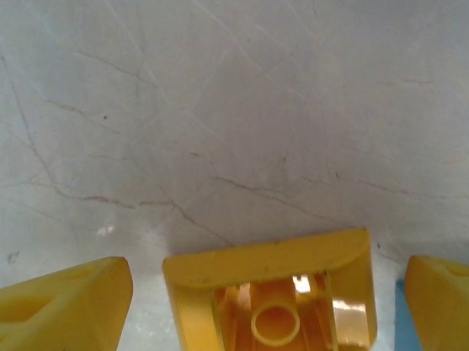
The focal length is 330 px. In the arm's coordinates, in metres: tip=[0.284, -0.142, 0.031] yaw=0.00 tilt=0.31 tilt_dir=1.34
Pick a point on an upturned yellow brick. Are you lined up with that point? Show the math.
Upturned yellow brick: pixel (270, 310)
Where the gripper would land: (267, 275)
Gap right in the picture ≈ 0.001 m
Gap up in the picture ≈ -0.008 m
Picture right, in the arm's axes = (cos(yaw), sin(yaw)) = (cos(0.00), sin(0.00)) = (1.000, 0.000)
Picture up, in the arm's axes = (-sin(yaw), cos(yaw)) = (0.000, 1.000)
Move = gap right × picture right + gap up × picture up = 0.001 × (1.000, 0.000) + (-0.008) × (0.000, 1.000) = (0.001, -0.008) m
Target = tip + move = (0.284, -0.142) + (0.001, -0.008) = (0.285, -0.150) m
Distance to move = √(0.001² + (-0.008)²) = 0.008 m
Lined up (within 0.02 m)? 0.008 < 0.02, so yes
